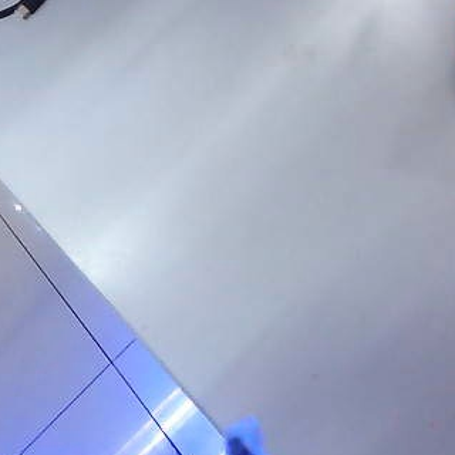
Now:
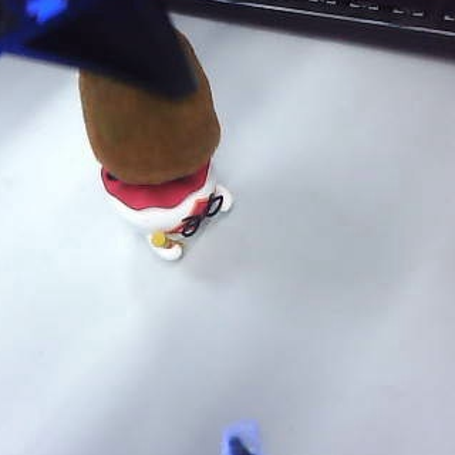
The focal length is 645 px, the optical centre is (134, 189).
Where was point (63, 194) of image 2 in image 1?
[385, 65]
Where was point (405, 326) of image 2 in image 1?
out of view
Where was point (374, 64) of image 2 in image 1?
out of view
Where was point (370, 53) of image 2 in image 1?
out of view
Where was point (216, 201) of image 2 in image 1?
out of view
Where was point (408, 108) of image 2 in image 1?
out of view
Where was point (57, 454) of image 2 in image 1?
[386, 375]
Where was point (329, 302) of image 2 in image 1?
out of view
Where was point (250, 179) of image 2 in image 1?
out of view
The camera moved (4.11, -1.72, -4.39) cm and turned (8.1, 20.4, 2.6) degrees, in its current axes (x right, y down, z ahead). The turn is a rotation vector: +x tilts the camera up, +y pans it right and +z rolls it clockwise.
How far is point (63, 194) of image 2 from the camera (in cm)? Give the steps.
Match in image 1: (385, 65)
Lens distortion: small
Without the rotation = (385, 65) rotated by (-8.1, -20.4, -2.6) degrees = (138, 158)
Parallax in x = 138 − 63 = 75 px
Pixels from centre = 138 − 134 = 4 px
Depth = (focal length × move right − pixels from centre × move ahead) ÷ parallax = (645 × 4.11 − 4 × (-4.39)) ÷ 75 = (2650.95 − (-17.56)) ÷ 75 = 2668.51 ÷ 75 = 35.6 cm
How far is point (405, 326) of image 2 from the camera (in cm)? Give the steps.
Match in image 1: out of view, so can't triangulate
Depth ≈ 28.0 cm
